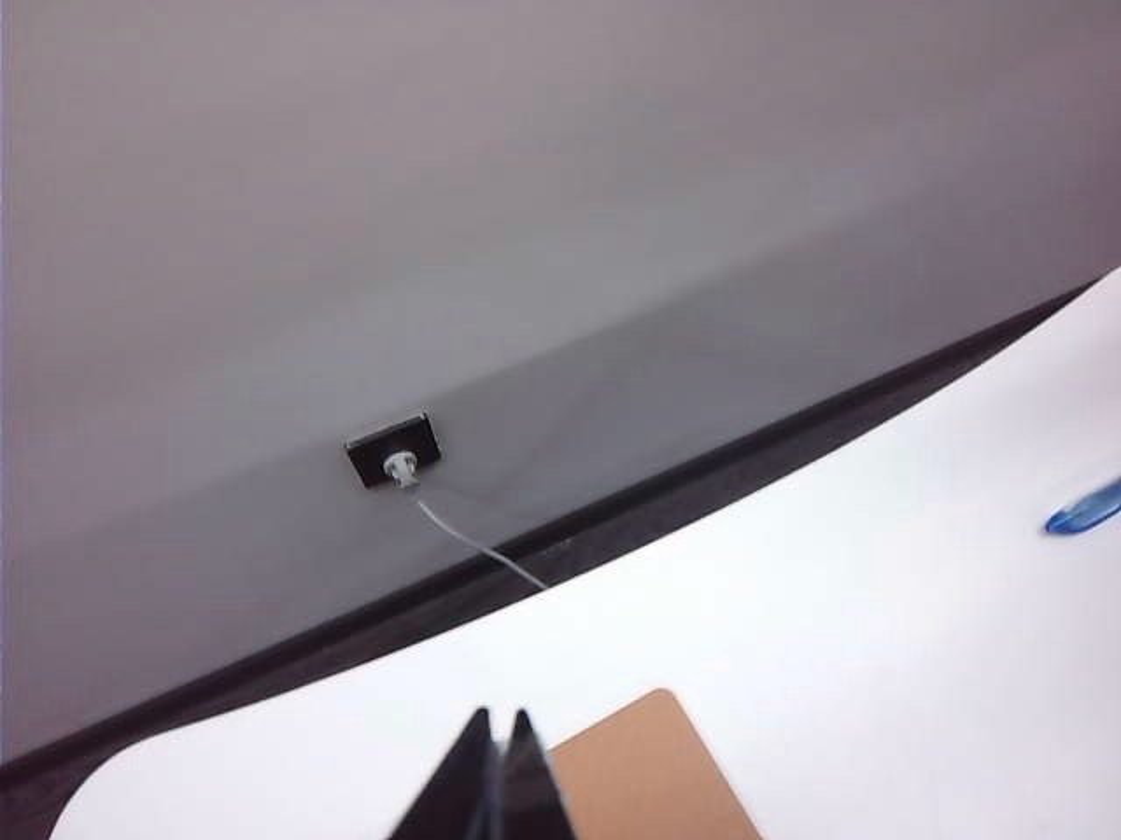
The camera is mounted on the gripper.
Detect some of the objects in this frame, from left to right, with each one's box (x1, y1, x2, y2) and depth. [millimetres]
1. black wall outlet: [343, 413, 441, 488]; 821 mm
2. white power plug: [382, 450, 419, 488]; 845 mm
3. brown cardboard piece: [550, 690, 762, 840]; 352 mm

